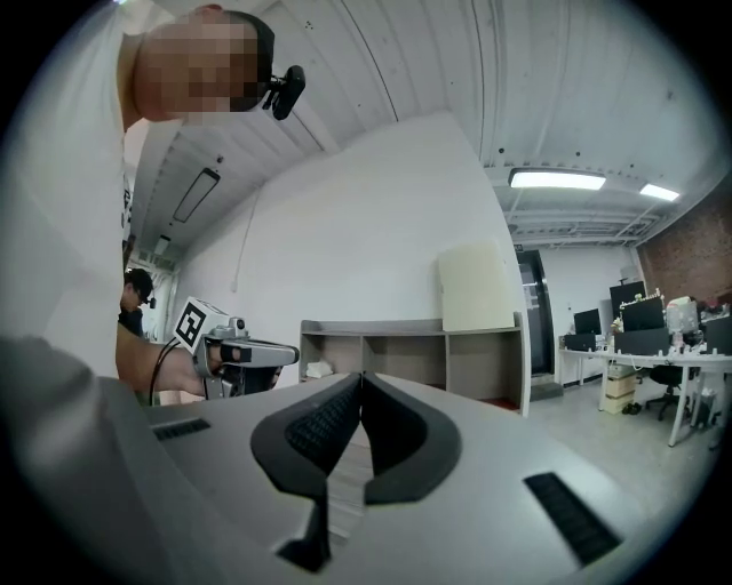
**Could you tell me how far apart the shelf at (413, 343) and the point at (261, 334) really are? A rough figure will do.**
Roughly 99 centimeters in a straight line.

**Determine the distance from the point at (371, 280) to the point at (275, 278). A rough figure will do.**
72 centimeters or so.

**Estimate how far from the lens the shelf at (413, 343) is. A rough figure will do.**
Approximately 70 centimeters.

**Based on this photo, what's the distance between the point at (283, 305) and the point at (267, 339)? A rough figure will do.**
Straight line: 26 centimeters.

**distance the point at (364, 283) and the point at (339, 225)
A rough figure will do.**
Roughly 42 centimeters.

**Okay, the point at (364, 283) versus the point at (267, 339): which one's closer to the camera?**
The point at (364, 283) is nearer the lens.

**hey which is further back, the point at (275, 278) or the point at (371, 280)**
The point at (275, 278) is more distant.

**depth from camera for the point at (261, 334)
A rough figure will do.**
It's roughly 106 centimeters from the lens.

